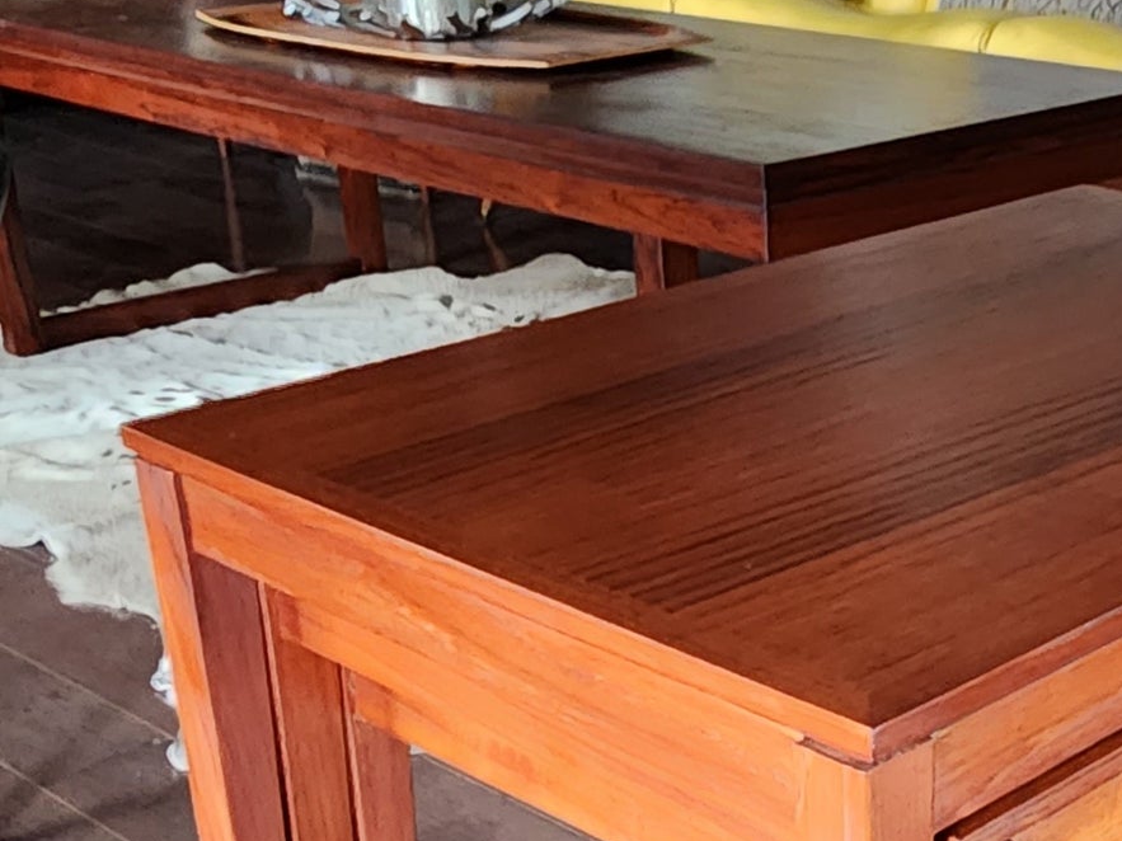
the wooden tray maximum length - 0.5 metres
